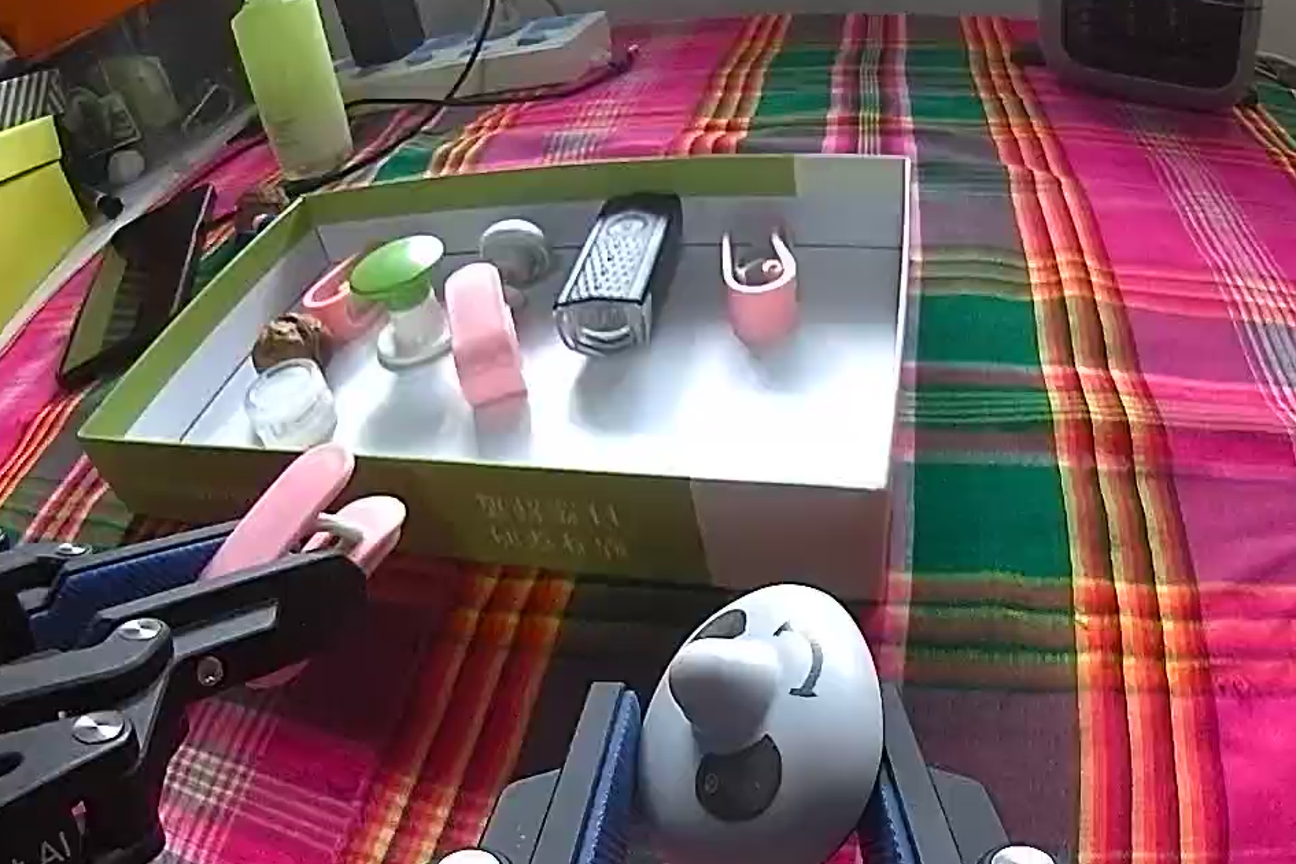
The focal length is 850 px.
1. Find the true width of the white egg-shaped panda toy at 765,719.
0.037m
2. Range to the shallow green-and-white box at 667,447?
0.221m
